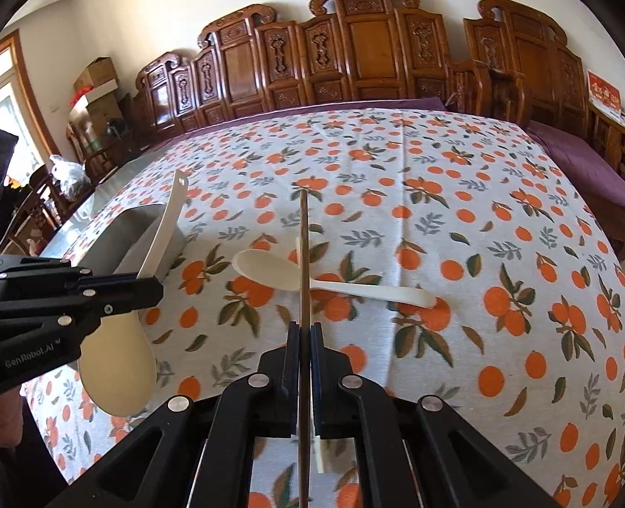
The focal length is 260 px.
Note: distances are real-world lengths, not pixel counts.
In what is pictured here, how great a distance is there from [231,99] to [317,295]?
1.450 m

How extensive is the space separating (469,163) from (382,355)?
295 mm

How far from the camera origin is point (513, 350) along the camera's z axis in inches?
4.96

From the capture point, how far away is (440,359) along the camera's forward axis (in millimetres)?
139

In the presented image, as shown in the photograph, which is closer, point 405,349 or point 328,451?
point 328,451

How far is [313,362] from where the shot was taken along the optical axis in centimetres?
9.1

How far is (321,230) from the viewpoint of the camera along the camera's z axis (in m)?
0.247

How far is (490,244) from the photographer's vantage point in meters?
0.193

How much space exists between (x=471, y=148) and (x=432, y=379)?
1.190 ft

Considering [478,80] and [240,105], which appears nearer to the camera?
[478,80]

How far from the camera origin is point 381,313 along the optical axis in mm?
172

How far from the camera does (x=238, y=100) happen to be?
1.215m

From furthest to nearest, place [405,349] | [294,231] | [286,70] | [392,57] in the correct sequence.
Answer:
[286,70], [392,57], [294,231], [405,349]

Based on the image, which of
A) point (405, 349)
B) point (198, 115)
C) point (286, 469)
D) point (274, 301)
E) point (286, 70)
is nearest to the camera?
point (286, 469)

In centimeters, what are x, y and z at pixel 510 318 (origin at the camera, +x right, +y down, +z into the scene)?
(14.6, 4.4, 14.2)

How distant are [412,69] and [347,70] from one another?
0.304 m

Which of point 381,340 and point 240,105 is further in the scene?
point 240,105

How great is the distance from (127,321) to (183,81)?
1.754m

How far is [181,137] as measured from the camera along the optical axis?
4.371 ft

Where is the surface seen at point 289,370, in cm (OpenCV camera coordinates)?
(-0.8, 4.1, 8.4)

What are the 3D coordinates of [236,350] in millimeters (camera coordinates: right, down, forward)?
(-55, 70, 172)

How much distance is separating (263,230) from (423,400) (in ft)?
0.752

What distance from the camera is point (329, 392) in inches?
2.93
